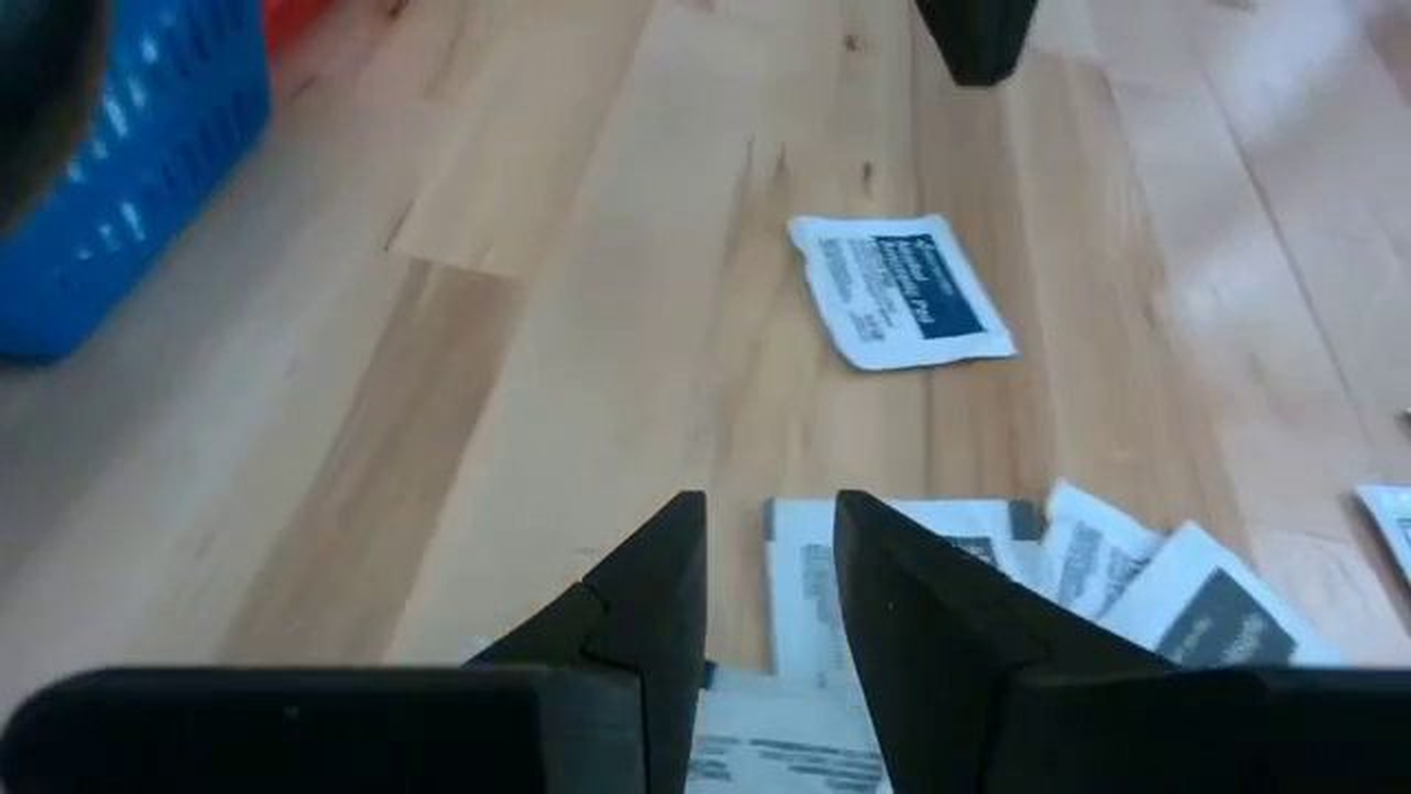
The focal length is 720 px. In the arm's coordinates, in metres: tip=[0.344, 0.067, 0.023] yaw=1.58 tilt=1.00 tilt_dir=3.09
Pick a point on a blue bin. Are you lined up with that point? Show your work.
Blue bin: pixel (184, 102)
Going straight down, the gripper lands at: (747, 614)
Error right in the image ≈ -0.126 m
Error up in the image ≈ 0.096 m
Image right, in the arm's axes = (cos(yaw), sin(yaw)) = (cos(1.58), sin(1.58)) = (-0.009, 1.000)
Image up, in the arm's axes = (-sin(yaw), cos(yaw)) = (-1.000, -0.009)
Move = error right * image right + error up * image up = -0.126 * (-0.009, 1.000) + 0.096 * (-1.000, -0.009) = (-0.095, -0.127) m
Target = tip + move = (0.344, 0.067) + (-0.095, -0.127) = (0.249, -0.060) m
Length of the move = sqrt((-0.095)^2 + (-0.127)^2) = 0.159 m
Lined up (within 0.02 m)? 0.159 >= 0.02, so no
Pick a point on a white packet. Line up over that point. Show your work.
White packet: pixel (909, 312)
Going straight down, the gripper lands at: (747, 614)
Error right in the image ≈ 0.046 m
Error up in the image ≈ 0.083 m
Image right, in the arm's axes = (cos(yaw), sin(yaw)) = (cos(1.58), sin(1.58)) = (-0.009, 1.000)
Image up, in the arm's axes = (-sin(yaw), cos(yaw)) = (-1.000, -0.009)
Move = error right * image right + error up * image up = 0.046 * (-0.009, 1.000) + 0.083 * (-1.000, -0.009) = (-0.083, 0.045) m
Target = tip + move = (0.344, 0.067) + (-0.083, 0.045) = (0.261, 0.112) m
Length of the move = sqrt((-0.083)^2 + 0.045^2) = 0.094 m
Lined up before the move (within 0.02 m)? 0.094 >= 0.02, so no
